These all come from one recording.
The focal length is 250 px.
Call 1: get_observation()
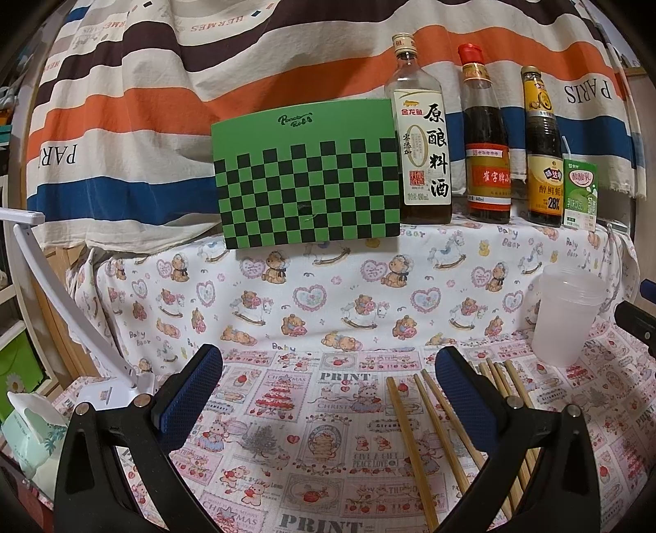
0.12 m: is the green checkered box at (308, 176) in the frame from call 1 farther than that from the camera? Yes
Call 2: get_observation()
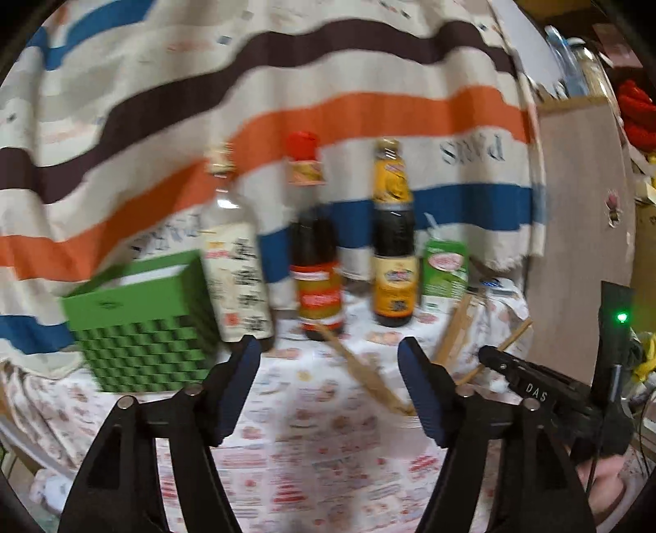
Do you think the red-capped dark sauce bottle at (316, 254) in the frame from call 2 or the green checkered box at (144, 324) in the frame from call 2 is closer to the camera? The green checkered box
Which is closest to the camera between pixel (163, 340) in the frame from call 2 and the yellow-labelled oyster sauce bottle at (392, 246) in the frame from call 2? Pixel (163, 340) in the frame from call 2
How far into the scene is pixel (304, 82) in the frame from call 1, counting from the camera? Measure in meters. 0.265 m
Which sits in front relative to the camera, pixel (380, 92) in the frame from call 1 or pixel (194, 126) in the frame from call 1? Pixel (194, 126) in the frame from call 1
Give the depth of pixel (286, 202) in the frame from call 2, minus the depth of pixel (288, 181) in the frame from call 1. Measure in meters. 0.077 m
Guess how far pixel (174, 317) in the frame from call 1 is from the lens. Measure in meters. 0.309 m
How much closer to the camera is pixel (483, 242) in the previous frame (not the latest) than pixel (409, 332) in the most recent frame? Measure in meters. 0.079 m
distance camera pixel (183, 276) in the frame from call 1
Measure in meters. 0.284 m
